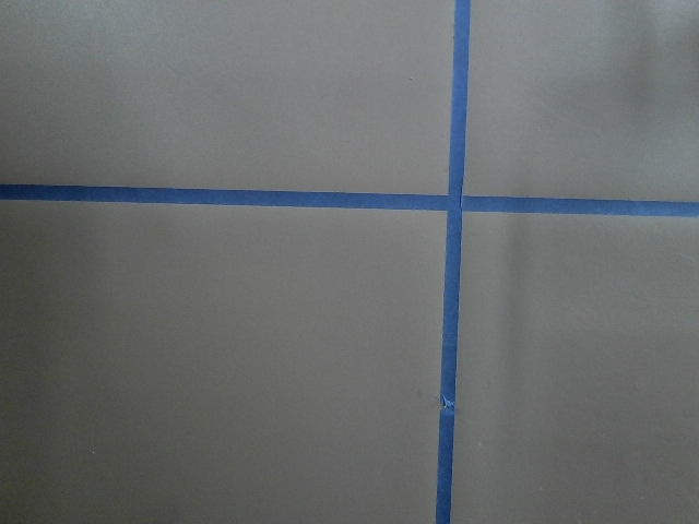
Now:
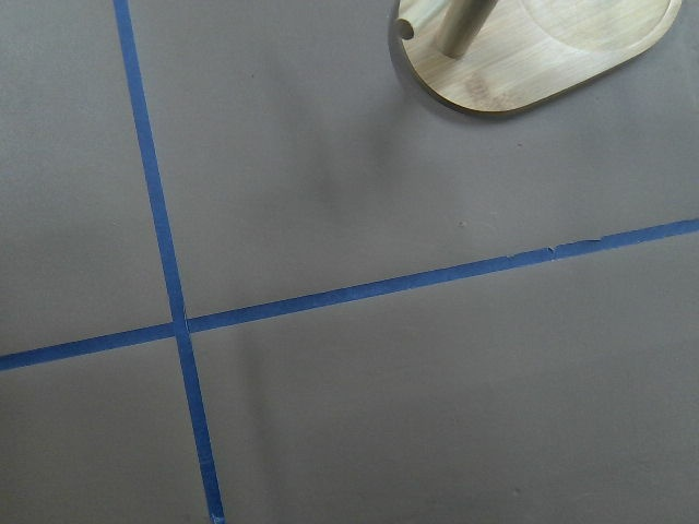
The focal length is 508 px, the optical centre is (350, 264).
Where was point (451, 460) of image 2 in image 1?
[694, 401]
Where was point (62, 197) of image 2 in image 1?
[363, 38]
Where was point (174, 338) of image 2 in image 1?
[445, 213]
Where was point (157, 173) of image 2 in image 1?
[467, 33]
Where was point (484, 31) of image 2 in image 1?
out of view
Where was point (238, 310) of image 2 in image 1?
[517, 198]
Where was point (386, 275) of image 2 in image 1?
[679, 197]
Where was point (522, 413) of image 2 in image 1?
out of view
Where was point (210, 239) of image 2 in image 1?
[505, 117]
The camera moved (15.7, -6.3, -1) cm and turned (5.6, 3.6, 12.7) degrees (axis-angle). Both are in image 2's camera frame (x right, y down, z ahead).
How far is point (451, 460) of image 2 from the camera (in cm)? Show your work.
In image 1: (694, 401)
Lens distortion: small
With the camera's turn undone = (694, 401) rotated by (-5.6, -3.6, -12.7) degrees = (683, 373)
Disparity in x = 683 - 451 = 232 px
Pixels from centre = 683 - 350 = 333 px
Depth = (focal length × move right - pixels from centre × move ahead) / disparity = (508 × 15.7 - 333 × (-1)) / 232 = (7975.6 - (-333)) / 232 = 8308.6 / 232 = 35.8 cm
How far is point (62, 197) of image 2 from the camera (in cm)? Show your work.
In image 1: (363, 38)
Lens distortion: small
With the camera's turn undone = (363, 38) rotated by (-5.6, -3.6, -12.7) degrees = (288, 100)
Disparity in x = 288 - 62 = 226 px
Pixels from centre = 288 - 350 = -62 px
Depth = (focal length × move right - pixels from centre × move ahead) / disparity = (508 × 15.7 - (-62) × (-1)) / 226 = (7975.6 - 62) / 226 = 7913.6 / 226 = 35.0 cm
